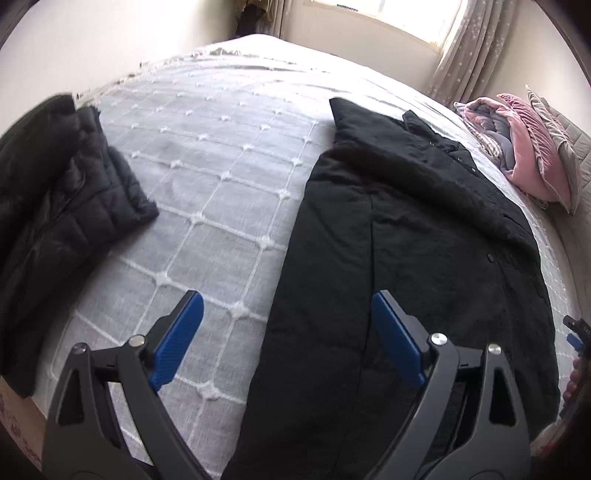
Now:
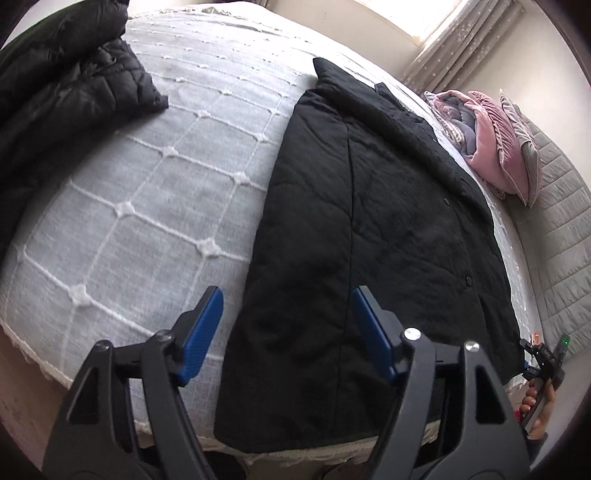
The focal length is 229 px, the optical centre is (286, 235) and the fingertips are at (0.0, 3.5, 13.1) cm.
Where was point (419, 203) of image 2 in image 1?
[456, 282]
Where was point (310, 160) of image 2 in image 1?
[318, 282]
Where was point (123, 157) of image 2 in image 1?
[119, 286]
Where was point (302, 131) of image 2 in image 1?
[311, 233]
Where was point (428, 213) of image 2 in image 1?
[468, 289]
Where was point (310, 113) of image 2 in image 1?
[324, 194]
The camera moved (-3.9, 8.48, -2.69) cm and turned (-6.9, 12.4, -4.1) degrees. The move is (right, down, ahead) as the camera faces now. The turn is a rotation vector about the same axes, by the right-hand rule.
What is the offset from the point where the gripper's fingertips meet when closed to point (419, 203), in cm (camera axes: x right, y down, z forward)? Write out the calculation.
Match in image 1: (456, 282)
Lens distortion: too large to triangulate
Depth ≈ 28.0 cm
Right of the camera ≈ 18.5 cm
Down from the camera ≈ -4.5 cm
From the fingertips = (right, down, depth) - fingertips = (18.5, -4.5, 28.0) - (0.0, 3.5, 13.1) = (18.5, -8.0, 14.9) cm
Is that point where the fingertips would close? no
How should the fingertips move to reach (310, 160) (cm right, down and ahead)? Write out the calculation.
Match in image 1: (318, 282)
Lens distortion: small
Without the rotation = (318, 282) rotated by (6.9, -12.4, 4.1) degrees = (266, 254)
Disparity in y = 254 - 160 = 94 px
Pixels from centre = 254 - 235 = 19 px
Depth = (focal length * move down - pixels from centre * move ahead) / disparity = (229 * 8.48 - 19 * (-2.69)) / 94 = (1941.92 - (-51.11)) / 94 = 1993.03 / 94 = 21.2 cm
Right of the camera ≈ 2.3 cm
Down from the camera ≈ -7.2 cm
From the fingertips = (right, down, depth) - fingertips = (2.3, -7.2, 21.2) - (0.0, 3.5, 13.1) = (2.3, -10.7, 8.1) cm
Is that point where the fingertips would close? no
